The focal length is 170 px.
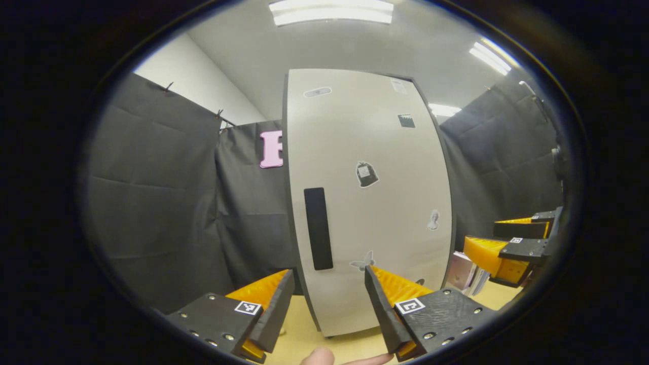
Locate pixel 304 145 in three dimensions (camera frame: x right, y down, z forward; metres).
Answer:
(-0.042, -0.096, 0.341)

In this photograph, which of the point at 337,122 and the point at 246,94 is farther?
the point at 246,94

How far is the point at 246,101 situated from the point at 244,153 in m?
2.052

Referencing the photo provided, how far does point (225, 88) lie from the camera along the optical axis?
5.805ft

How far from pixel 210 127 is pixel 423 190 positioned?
1.531 metres

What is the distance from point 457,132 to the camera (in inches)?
33.84

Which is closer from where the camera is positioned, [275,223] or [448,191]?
[448,191]

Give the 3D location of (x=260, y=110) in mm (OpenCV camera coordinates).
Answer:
(-1353, -1816, 2964)

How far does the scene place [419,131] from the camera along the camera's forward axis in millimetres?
345

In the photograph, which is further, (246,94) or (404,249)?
(246,94)

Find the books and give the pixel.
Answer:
[466,274]

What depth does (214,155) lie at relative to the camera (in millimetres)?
1085

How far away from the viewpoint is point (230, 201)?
1.007 metres

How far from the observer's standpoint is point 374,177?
331 millimetres

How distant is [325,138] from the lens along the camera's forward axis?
0.343m

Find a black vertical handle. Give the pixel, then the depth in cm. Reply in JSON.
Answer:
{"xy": [318, 228], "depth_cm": 31.4}

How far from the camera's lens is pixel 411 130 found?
1.135ft

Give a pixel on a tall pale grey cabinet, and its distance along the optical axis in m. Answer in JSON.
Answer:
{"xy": [370, 203], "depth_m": 0.324}

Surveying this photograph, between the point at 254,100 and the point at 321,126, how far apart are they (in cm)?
318.9

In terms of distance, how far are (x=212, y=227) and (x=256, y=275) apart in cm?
47.8
